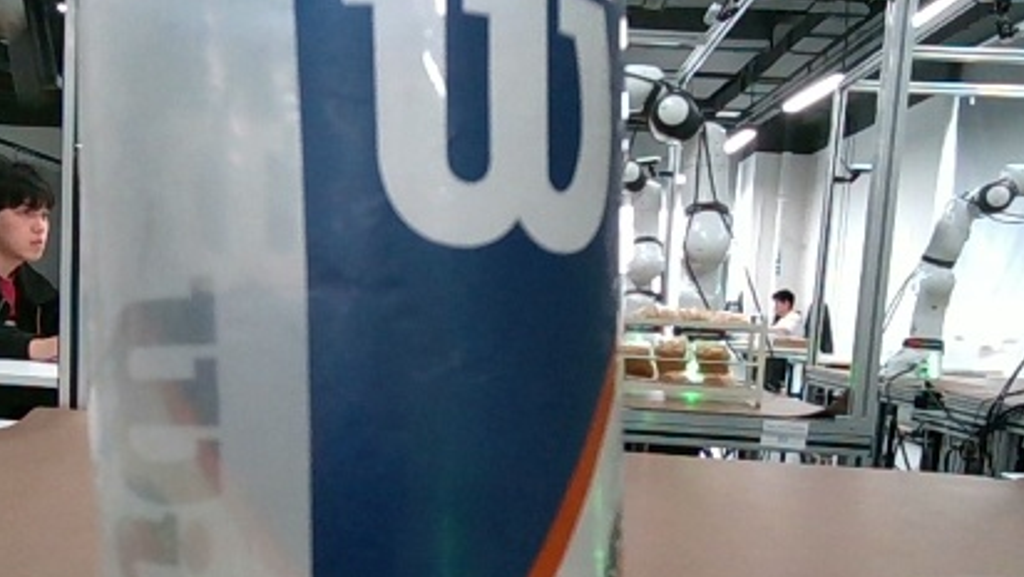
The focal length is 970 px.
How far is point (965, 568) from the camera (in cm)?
66.6
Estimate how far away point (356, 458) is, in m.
0.101
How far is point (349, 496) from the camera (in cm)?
10.1
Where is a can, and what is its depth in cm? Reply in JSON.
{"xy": [346, 23], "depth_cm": 9.5}
